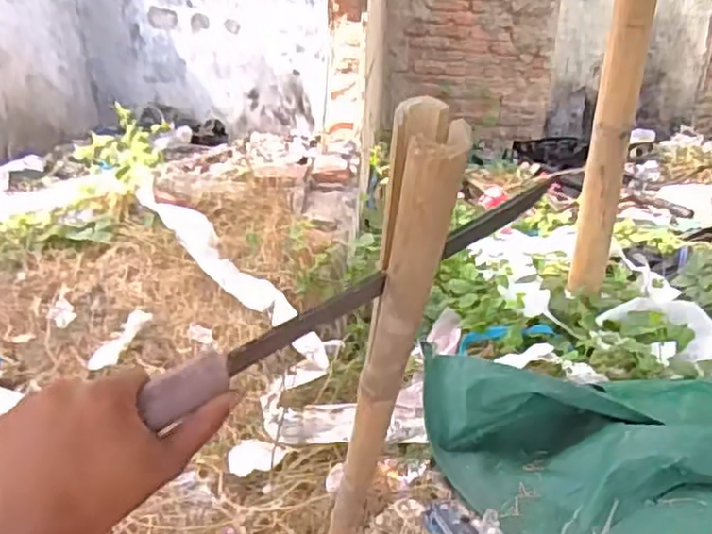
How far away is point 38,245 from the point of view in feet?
6.535

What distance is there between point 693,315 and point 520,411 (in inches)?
24.93

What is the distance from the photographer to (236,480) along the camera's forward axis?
1.234m

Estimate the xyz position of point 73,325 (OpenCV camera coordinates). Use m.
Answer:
(-0.614, 0.134, 1.623)

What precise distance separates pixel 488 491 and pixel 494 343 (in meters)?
0.422

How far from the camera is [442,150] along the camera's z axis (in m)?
0.370

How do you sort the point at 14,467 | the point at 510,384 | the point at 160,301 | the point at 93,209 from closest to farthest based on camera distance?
1. the point at 14,467
2. the point at 510,384
3. the point at 160,301
4. the point at 93,209

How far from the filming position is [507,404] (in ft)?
4.205

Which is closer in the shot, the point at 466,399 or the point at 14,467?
the point at 14,467

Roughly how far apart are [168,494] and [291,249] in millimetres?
629

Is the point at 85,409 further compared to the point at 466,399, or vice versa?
the point at 466,399

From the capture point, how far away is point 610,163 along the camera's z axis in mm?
1546

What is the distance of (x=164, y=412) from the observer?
0.428m

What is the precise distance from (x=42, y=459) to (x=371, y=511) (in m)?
0.847

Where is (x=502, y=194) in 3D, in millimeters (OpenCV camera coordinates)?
(593, -290, 2719)

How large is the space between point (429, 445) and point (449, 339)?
0.375 meters

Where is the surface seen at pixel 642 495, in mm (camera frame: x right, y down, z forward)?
(493, 395, 1113)

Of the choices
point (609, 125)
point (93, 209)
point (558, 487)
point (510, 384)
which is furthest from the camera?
point (93, 209)

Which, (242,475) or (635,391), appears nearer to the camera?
(242,475)

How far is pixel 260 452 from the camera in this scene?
1278mm

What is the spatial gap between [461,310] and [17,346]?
0.962 metres

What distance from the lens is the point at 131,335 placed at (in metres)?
1.538

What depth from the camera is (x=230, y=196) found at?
1895 millimetres
